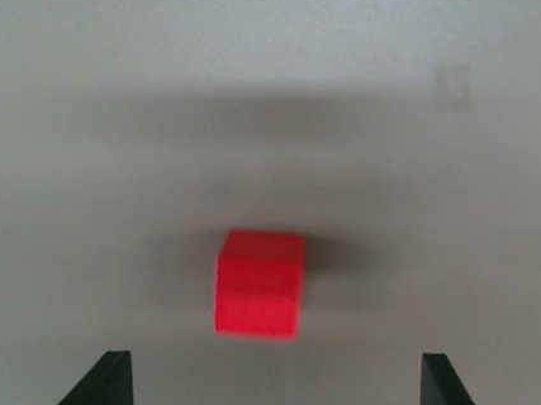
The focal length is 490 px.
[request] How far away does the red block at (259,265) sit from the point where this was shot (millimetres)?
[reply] The camera is 280 mm from the red block at (259,265).
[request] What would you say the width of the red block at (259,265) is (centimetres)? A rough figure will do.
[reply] That'd be about 5 cm.
